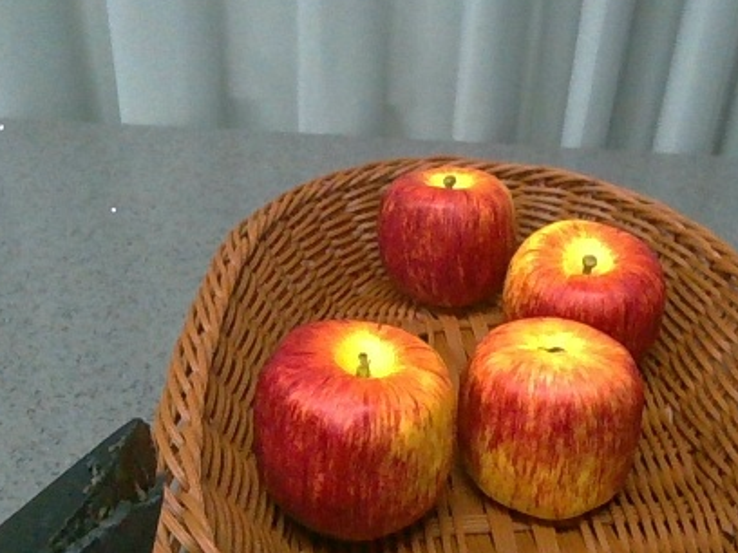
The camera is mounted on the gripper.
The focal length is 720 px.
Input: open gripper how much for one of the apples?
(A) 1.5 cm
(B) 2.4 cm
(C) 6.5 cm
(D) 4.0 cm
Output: C
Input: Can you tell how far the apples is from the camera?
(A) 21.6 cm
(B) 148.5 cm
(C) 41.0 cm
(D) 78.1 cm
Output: A
